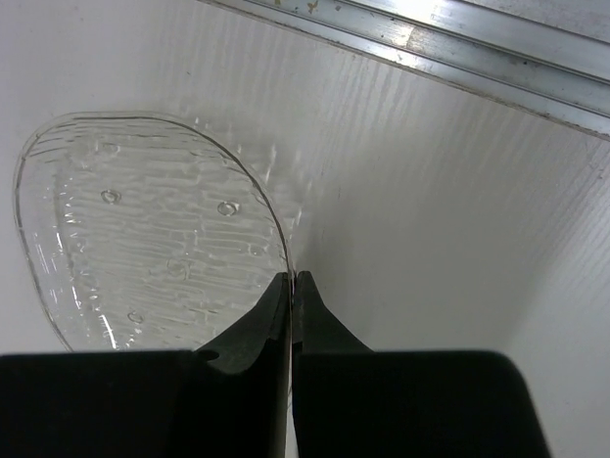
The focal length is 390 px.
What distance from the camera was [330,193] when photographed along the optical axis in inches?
5.97

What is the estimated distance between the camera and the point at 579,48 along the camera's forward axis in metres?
0.114

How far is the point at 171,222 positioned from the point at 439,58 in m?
0.126

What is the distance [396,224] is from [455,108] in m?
0.046

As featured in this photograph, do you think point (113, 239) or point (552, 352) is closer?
point (552, 352)

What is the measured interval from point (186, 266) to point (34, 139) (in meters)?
0.098

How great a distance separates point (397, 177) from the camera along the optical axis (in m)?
0.141

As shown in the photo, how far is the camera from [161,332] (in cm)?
20.1

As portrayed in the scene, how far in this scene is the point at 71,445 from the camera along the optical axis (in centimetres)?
2.9

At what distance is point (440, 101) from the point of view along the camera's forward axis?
0.128m

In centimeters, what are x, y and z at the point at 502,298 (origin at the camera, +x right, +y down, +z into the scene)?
(7.4, 2.6, 14.3)

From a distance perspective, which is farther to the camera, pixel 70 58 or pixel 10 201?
pixel 10 201

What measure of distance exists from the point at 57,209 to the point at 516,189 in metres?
0.206

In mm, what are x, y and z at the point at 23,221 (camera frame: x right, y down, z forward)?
(-151, -4, 207)

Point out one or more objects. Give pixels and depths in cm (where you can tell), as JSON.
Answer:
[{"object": "metal rail", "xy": [464, 51], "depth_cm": 12.3}, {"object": "clear glass plate", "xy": [142, 238]}]

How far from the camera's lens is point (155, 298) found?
0.194 m

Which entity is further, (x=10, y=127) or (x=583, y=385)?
(x=10, y=127)

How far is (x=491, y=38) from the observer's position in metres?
0.120
